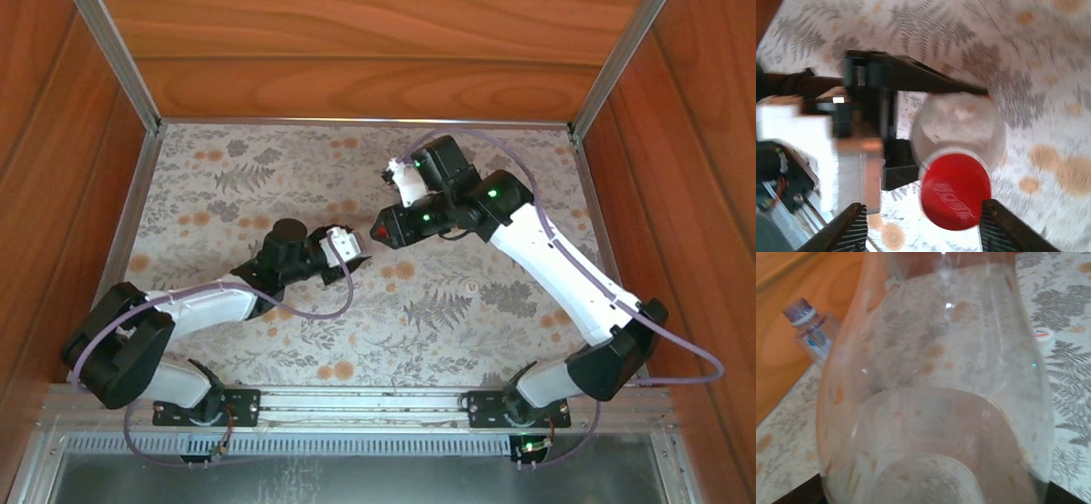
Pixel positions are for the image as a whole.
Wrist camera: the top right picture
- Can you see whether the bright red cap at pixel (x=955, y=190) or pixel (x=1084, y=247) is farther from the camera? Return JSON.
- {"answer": "pixel (x=1084, y=247)"}
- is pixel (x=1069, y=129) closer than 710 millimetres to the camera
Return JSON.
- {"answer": true}
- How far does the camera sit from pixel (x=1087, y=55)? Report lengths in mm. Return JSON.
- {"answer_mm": 309}
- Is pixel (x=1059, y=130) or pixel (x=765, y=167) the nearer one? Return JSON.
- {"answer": "pixel (x=1059, y=130)"}
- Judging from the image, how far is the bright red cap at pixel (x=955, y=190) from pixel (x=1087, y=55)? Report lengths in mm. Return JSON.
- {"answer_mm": 303}
